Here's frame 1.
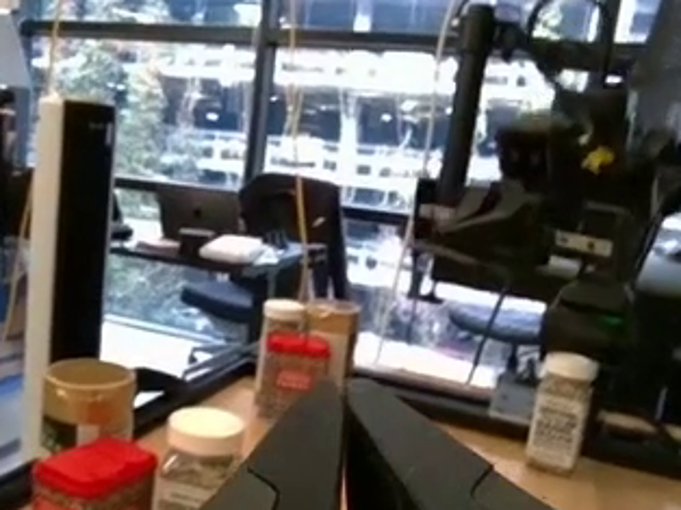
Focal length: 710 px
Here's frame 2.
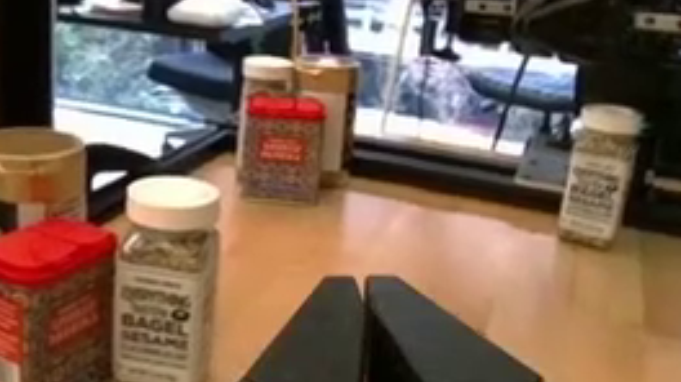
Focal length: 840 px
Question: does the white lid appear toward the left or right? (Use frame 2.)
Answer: left

